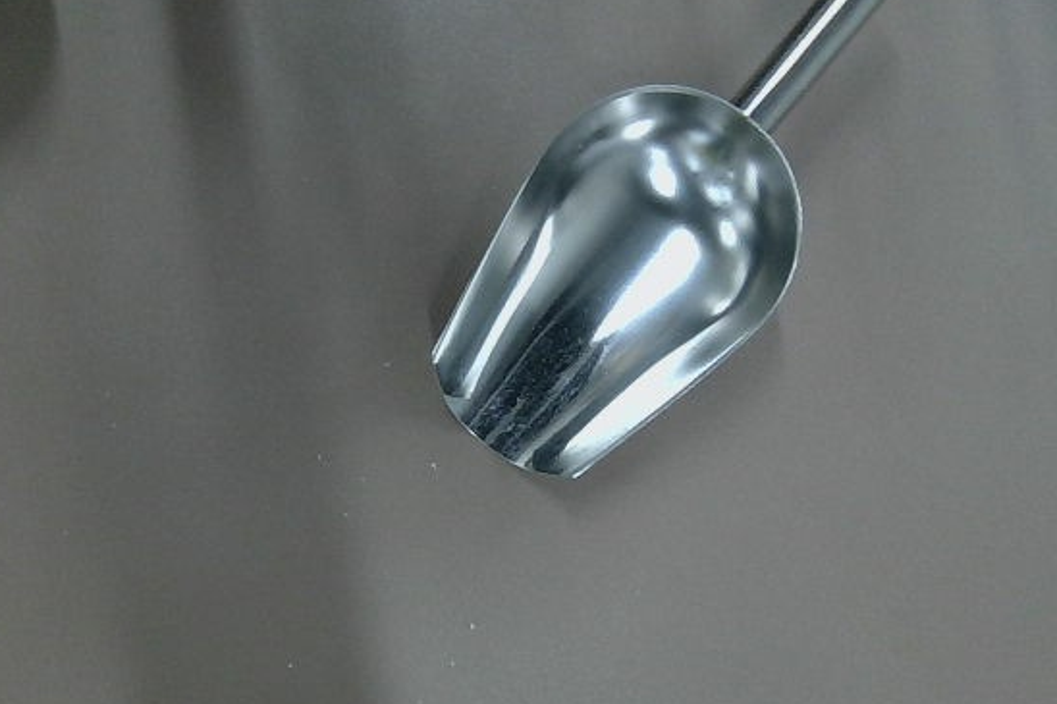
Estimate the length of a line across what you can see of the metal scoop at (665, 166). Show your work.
Physical size ≈ 9.0 cm
Opposite edges: (589, 114), (798, 257)
Apparent size = sqrt((798 - 589)^2 + (257 - 114)^2) = 253 px
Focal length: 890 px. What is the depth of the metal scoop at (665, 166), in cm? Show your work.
Depth = focal length * physical size / apparent size = 890 * 9.0 / 253 = 31.7 cm
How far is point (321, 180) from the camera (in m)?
0.342
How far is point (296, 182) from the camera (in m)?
0.341
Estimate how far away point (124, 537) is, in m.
0.334
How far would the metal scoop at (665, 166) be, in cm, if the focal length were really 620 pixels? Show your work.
Depth = focal length * physical size / apparent size = 620 * 9.0 / 253 = 22.1 cm
